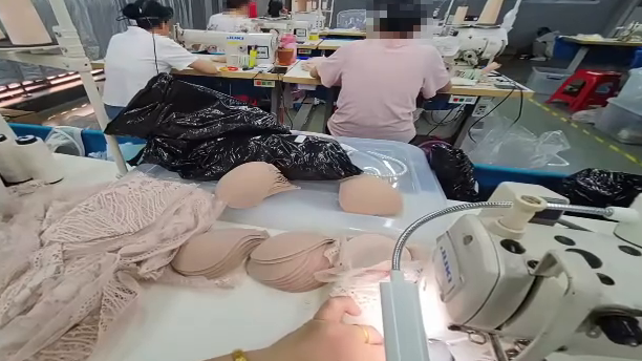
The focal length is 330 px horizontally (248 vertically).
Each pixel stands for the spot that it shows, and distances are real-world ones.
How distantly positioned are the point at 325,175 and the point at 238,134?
18.5 centimetres

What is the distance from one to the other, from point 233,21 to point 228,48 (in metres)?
0.807

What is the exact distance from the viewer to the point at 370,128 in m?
1.304

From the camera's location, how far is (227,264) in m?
0.395

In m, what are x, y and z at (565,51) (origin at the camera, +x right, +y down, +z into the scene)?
(2.647, -1.892, 3.870)

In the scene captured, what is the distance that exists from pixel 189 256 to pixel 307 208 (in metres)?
0.210

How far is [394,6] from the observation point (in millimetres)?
4787

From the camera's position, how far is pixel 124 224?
39.6cm

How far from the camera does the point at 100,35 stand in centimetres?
266.4

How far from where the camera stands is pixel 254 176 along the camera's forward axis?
20.03 inches

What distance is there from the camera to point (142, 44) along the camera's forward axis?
119.3 centimetres

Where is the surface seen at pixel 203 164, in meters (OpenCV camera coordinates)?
(-0.204, -0.036, 0.535)

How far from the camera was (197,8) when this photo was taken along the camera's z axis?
3.774m

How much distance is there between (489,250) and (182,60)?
4.819 ft

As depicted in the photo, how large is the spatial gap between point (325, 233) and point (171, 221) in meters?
0.213

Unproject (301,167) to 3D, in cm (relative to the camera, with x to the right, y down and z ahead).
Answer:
(-3.6, -2.9, 56.1)

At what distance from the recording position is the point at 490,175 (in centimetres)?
85.1
